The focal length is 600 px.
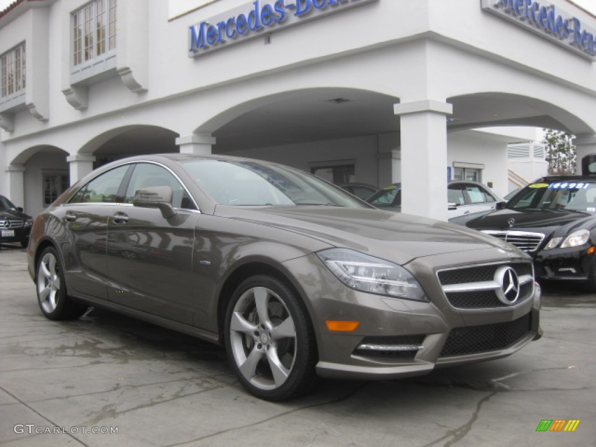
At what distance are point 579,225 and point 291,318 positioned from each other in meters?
5.18

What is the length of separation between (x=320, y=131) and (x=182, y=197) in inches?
552

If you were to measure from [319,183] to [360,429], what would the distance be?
8.02ft

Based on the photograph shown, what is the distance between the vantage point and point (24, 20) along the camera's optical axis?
1853 cm

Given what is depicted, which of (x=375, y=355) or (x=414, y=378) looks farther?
(x=414, y=378)

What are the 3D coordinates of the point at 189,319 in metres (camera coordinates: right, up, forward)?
(-0.71, -0.63, 3.96)

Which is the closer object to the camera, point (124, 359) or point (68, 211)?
point (124, 359)

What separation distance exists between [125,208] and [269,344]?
1944mm

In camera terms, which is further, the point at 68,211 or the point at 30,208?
the point at 30,208

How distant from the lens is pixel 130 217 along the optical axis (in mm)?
4578

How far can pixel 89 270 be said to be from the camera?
4.98m

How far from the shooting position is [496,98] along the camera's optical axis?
11664 millimetres

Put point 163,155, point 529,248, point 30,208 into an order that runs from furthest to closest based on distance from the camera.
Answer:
1. point 30,208
2. point 529,248
3. point 163,155

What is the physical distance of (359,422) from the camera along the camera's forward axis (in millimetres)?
3168

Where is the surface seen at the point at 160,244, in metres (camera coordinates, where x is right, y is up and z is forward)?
(-0.96, -0.14, 4.22)

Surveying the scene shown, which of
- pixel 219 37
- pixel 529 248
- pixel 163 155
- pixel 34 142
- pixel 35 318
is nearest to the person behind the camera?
pixel 163 155

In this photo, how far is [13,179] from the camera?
70.7 feet

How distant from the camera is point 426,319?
10.2ft

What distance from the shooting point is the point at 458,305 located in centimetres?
324

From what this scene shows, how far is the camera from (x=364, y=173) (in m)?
18.9

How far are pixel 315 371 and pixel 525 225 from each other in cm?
500

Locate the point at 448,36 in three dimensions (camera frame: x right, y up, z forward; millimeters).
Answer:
(2240, 2785, 8961)

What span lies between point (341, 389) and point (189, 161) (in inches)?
81.0
